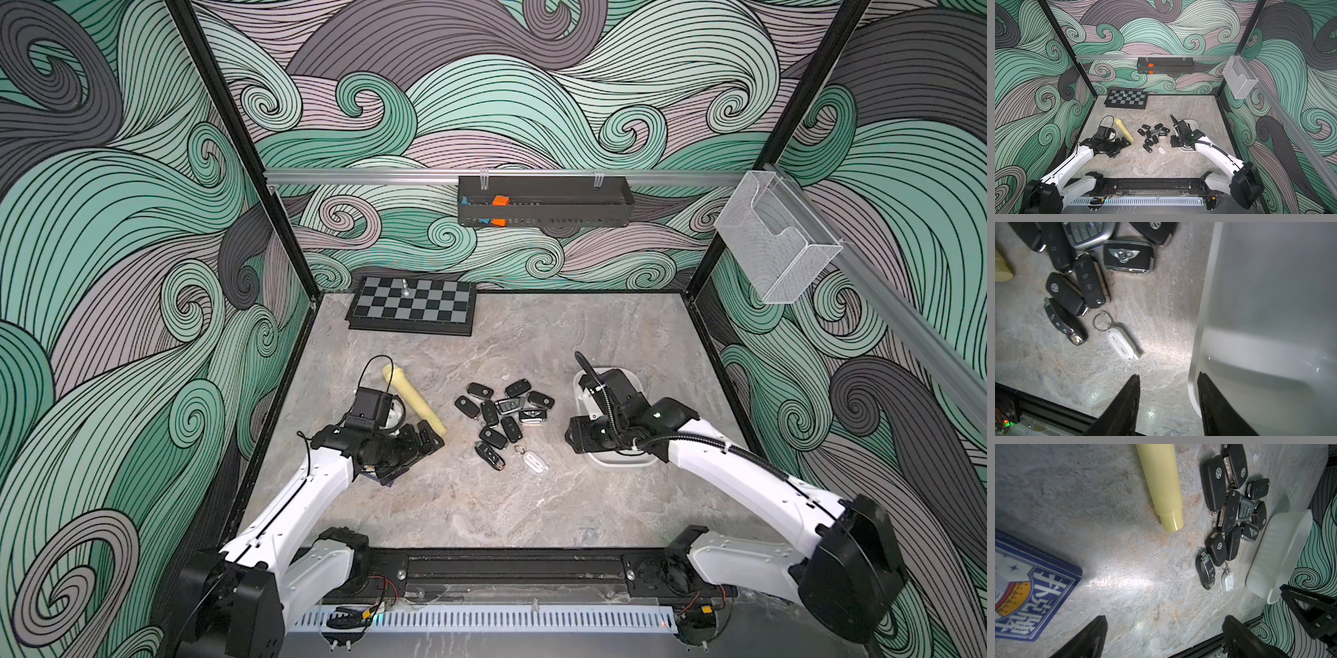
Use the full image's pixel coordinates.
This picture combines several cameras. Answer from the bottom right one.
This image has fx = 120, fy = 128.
**Question:** Operator question: how far should I jog the arm left/right and up/down to center on the blue card box at pixel (1031, 592)? A rough figure will do. Write numbers in words.
**Answer:** nine centimetres left and three centimetres up

